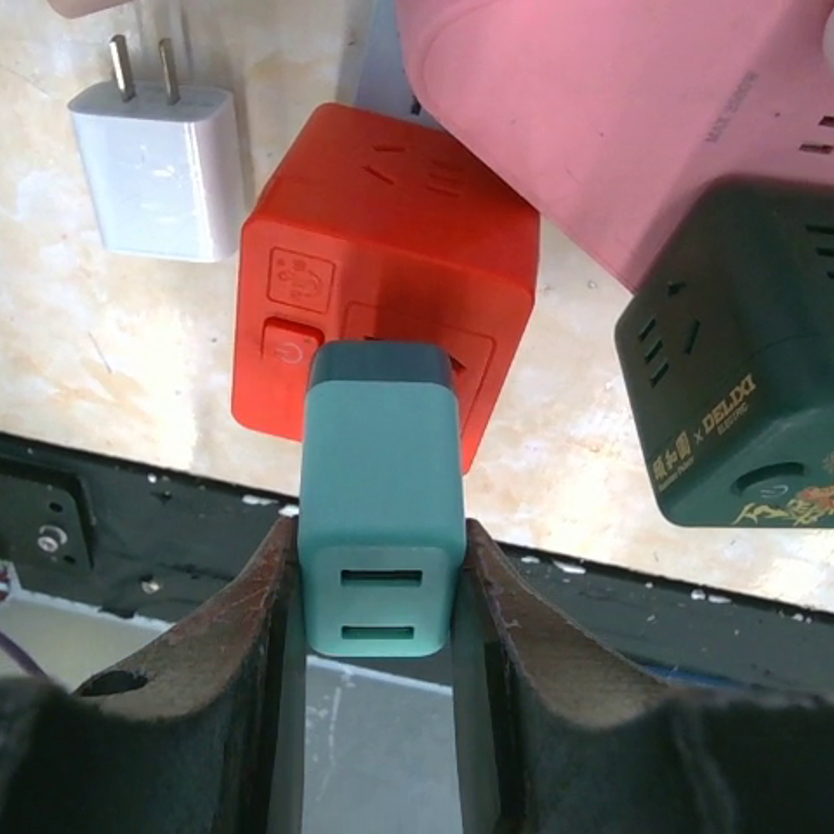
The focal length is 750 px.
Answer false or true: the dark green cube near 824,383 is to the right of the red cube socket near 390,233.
true
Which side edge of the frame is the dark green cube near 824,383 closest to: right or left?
right
